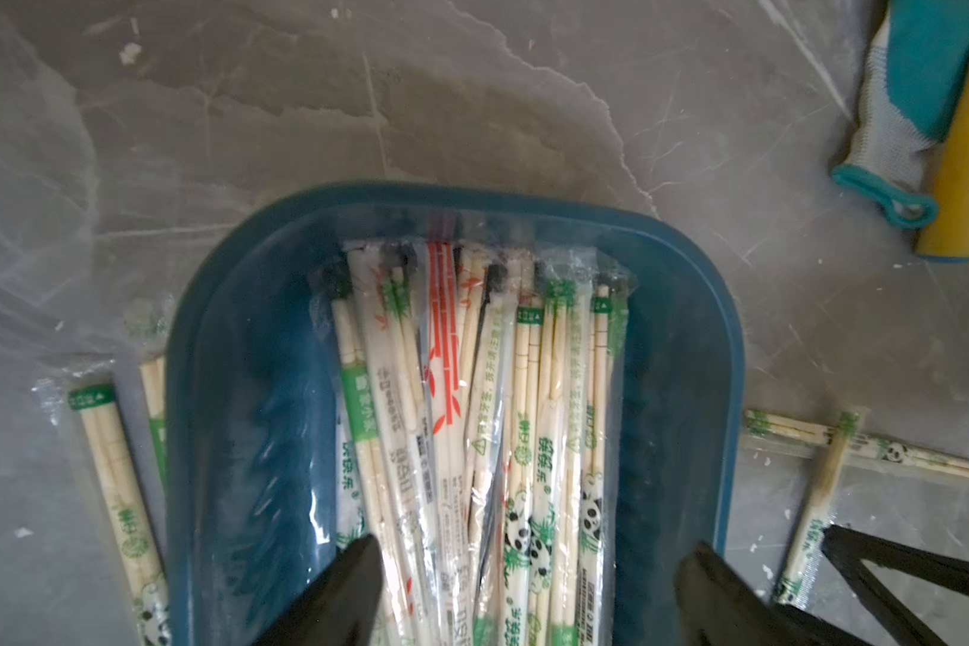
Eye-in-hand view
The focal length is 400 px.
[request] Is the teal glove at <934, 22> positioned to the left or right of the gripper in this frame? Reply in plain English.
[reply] In this image, the teal glove at <934, 22> sits on the gripper's right.
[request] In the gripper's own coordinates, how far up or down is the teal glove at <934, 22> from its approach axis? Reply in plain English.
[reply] In the gripper frame, the vertical correction needed to align with the teal glove at <934, 22> is 12.9 cm up.
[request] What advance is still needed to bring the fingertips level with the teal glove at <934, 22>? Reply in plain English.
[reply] The approach depth from the fingertips to the teal glove at <934, 22> is about 17.8 cm.
